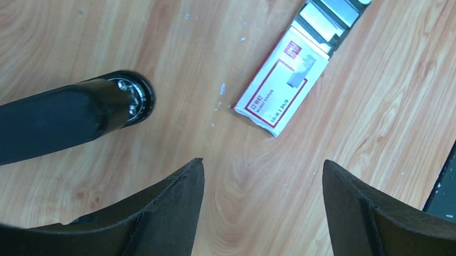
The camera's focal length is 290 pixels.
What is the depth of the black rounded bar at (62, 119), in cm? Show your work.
Real size ≈ 2.7 cm
Opposite edges: (54, 89), (71, 147)
Size in the image = √((71 − 54)² + (147 − 89)²) = 60 px
Distance = focal length × real size / size in the image = 290 × 2.7 / 60 = 13.1 cm
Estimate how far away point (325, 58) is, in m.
0.21
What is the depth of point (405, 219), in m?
0.08
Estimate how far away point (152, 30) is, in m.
0.19
